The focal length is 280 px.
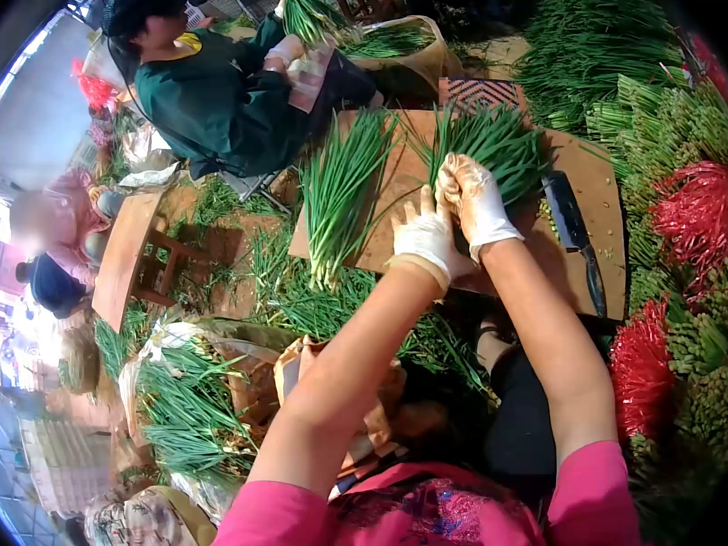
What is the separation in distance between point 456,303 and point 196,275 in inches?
45.79

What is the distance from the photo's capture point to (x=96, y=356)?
4.179 ft

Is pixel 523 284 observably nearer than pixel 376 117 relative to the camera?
Yes

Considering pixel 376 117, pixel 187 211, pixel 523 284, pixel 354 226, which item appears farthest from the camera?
pixel 187 211

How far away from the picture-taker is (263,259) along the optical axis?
108.6 cm

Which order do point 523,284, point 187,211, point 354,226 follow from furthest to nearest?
point 187,211 → point 354,226 → point 523,284

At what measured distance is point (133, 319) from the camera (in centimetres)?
121.0

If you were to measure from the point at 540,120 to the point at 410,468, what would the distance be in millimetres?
1309

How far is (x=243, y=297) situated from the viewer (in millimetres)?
1076

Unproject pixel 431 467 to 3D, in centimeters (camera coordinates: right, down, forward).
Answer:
(10.6, 29.4, 34.0)

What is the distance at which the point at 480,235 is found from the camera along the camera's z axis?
277mm

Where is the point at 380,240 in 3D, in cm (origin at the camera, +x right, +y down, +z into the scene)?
(3.1, -6.0, 51.0)

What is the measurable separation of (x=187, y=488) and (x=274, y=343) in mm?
546

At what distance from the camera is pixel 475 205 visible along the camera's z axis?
0.902 ft

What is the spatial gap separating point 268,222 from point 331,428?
106.2 centimetres

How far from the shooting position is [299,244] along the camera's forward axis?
21.39 inches

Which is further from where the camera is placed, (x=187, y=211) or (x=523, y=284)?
(x=187, y=211)

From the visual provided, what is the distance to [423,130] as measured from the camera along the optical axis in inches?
21.45

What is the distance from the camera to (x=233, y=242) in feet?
3.88

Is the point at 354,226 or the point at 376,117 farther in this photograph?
the point at 376,117

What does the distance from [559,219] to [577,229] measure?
0.04m

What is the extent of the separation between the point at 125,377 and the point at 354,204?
2.821ft

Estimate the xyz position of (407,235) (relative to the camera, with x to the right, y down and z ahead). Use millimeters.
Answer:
(57, -49, 361)
